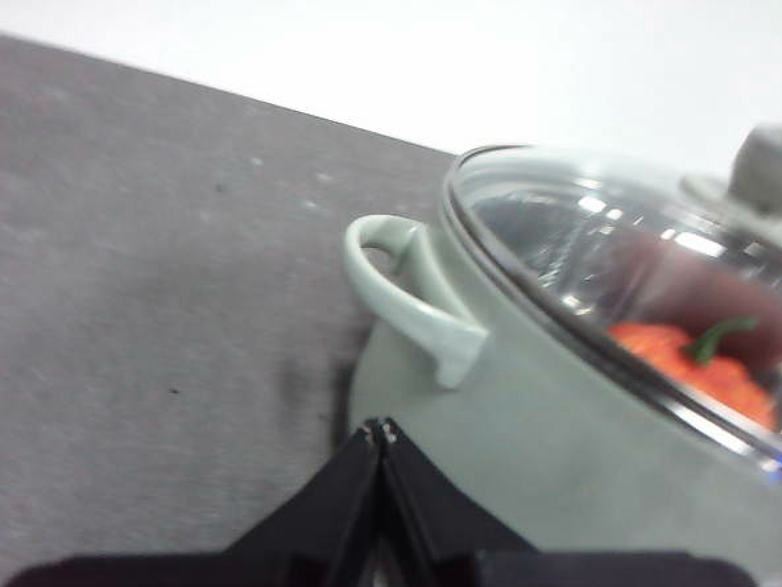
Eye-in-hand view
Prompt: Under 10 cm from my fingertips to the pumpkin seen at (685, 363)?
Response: nope

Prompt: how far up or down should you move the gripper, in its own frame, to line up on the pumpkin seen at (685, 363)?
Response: down 5.1 cm

